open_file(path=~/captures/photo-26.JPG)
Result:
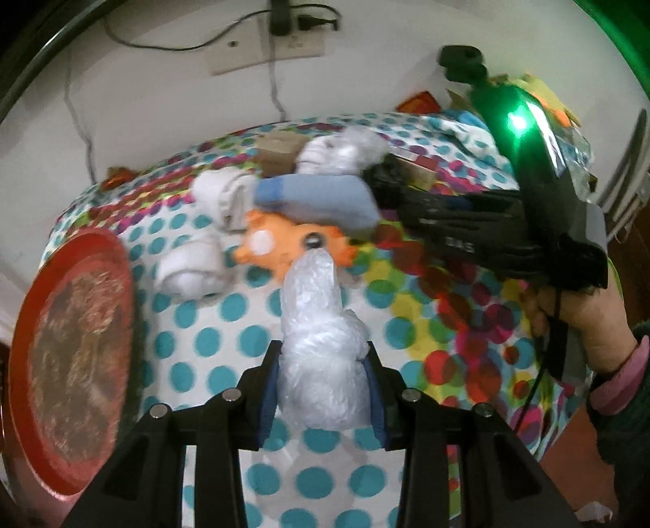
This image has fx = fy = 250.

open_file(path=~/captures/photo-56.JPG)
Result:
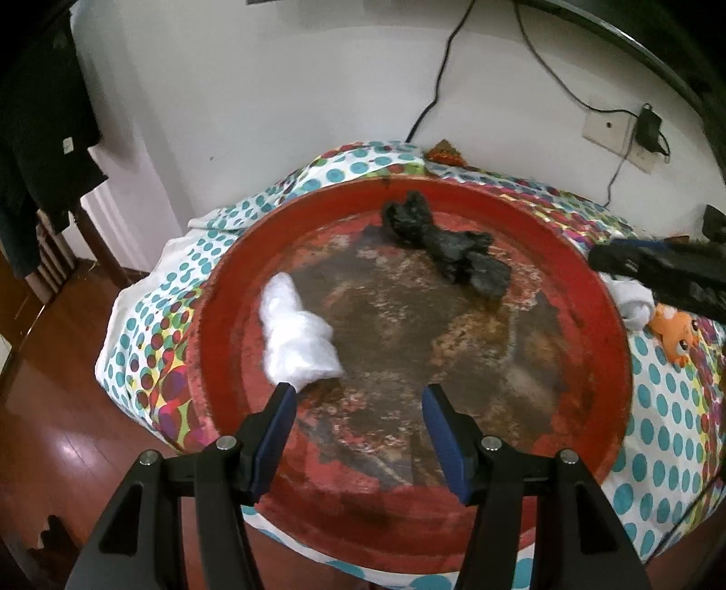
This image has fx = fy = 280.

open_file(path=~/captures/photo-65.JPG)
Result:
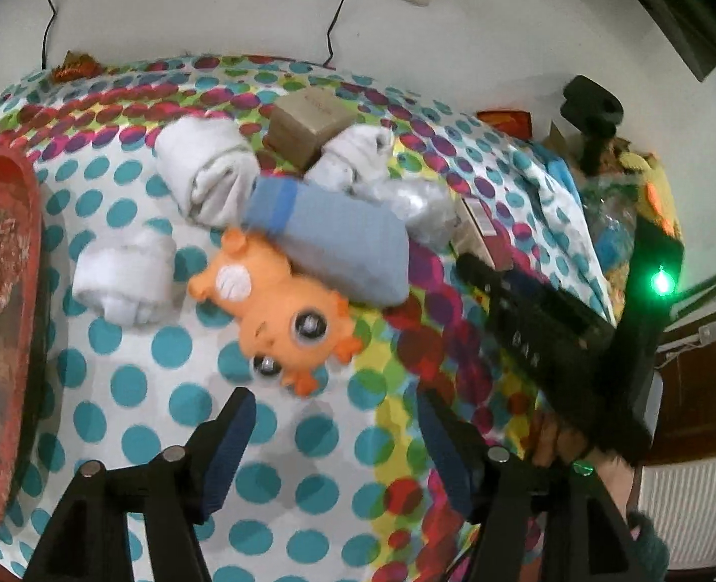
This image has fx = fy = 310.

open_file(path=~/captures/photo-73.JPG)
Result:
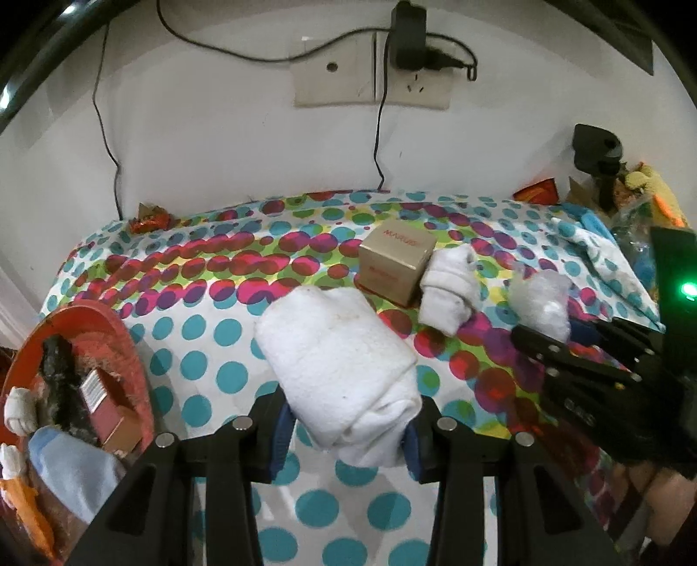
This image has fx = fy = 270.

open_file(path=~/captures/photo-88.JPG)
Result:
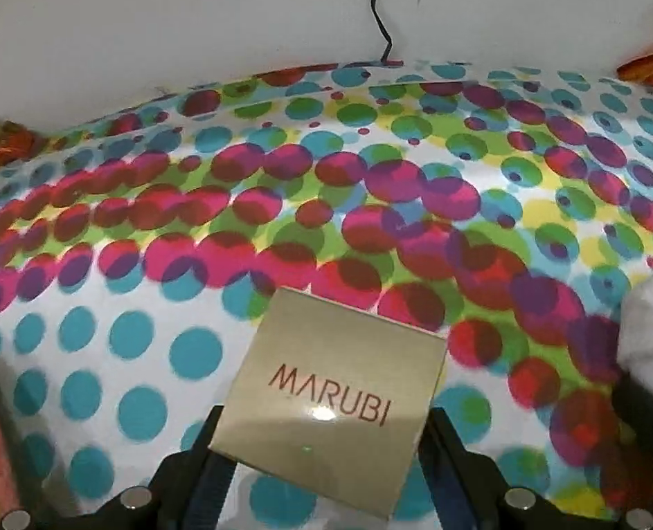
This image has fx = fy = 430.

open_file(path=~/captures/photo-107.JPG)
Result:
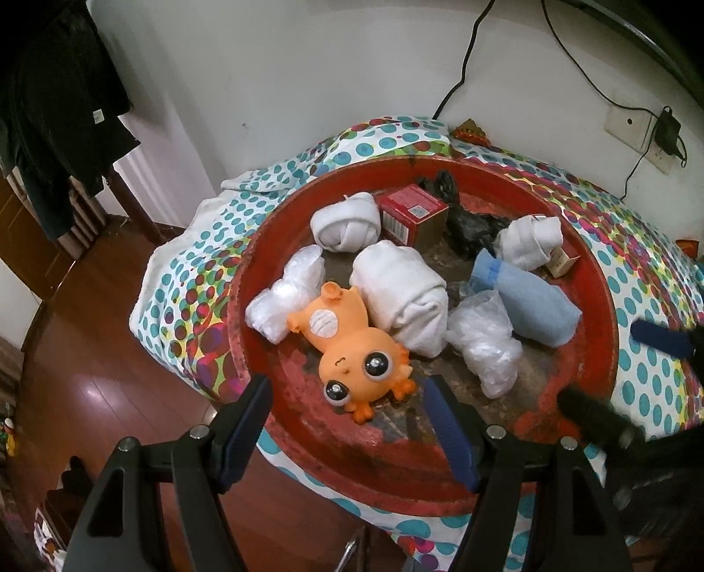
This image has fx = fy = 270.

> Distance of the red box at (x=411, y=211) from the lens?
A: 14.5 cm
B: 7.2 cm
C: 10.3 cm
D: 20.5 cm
D
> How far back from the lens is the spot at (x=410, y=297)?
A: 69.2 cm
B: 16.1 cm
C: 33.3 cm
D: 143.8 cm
B
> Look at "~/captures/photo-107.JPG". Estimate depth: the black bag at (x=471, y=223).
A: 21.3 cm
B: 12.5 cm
A
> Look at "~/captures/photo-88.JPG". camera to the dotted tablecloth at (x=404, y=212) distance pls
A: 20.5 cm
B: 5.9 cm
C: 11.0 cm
A
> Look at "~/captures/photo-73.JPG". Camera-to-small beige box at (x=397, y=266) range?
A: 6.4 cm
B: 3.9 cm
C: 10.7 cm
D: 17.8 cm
D
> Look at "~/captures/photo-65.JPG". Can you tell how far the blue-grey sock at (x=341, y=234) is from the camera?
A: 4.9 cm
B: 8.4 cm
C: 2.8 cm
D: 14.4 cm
D
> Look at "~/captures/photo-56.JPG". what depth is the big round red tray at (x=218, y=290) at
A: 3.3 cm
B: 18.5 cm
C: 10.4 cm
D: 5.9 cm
B
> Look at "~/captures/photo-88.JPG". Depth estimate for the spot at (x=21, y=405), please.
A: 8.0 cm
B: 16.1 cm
B
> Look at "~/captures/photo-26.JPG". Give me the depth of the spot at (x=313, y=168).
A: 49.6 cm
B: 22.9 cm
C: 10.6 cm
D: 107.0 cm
B
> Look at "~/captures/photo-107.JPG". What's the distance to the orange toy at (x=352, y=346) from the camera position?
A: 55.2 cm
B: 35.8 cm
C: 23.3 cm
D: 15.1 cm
D
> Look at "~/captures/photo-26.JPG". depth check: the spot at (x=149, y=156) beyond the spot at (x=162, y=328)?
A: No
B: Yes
B
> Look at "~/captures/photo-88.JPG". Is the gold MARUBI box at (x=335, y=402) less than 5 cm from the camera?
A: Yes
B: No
B
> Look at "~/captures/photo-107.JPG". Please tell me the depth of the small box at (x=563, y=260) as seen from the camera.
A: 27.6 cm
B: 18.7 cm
B
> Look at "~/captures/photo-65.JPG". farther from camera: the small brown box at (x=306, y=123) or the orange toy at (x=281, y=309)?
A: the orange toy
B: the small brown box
B
